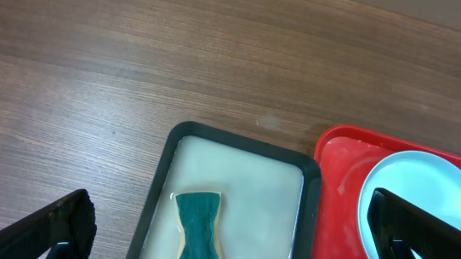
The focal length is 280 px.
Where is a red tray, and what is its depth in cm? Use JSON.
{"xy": [353, 147], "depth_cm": 38.1}
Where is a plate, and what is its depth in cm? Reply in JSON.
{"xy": [415, 174], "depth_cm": 36.8}
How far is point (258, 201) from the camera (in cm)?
34.1
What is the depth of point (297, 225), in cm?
33.5
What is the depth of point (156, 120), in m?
0.37
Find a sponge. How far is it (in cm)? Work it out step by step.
Position in the image: (198, 204)
Edges: (180, 226), (218, 224)
Size in the image = sqrt((218 - 180)^2 + (226 - 224)^2) = 38 px
Actual size: about 4.3 cm
Distance from the camera = focal length * actual size / size in the image = 280 * 4.3 / 38 = 31.7 cm
